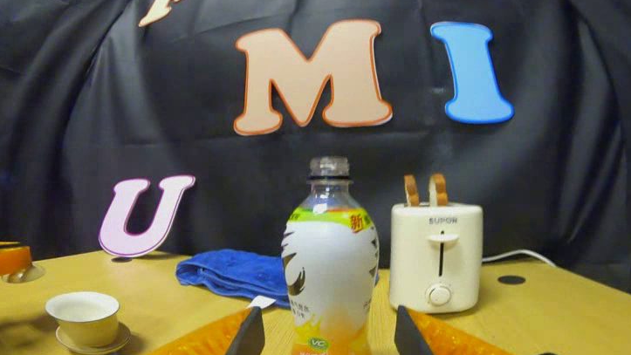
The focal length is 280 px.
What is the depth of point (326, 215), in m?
0.165
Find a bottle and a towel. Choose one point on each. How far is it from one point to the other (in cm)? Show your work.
Bottle: pixel (328, 256), depth: about 15.8 cm
Towel: pixel (239, 273), depth: about 46.6 cm
Offset in the image plane: about 21.2 cm
Depth offset = 46.6 - 15.8 = 30.8 cm
Total distance = sqrt(offset in the image plane^2 + depth offset^2) = sqrt(21.2^2 + 30.8^2) = 37.4 cm
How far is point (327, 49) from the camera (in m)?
0.596
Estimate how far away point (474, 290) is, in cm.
32.9
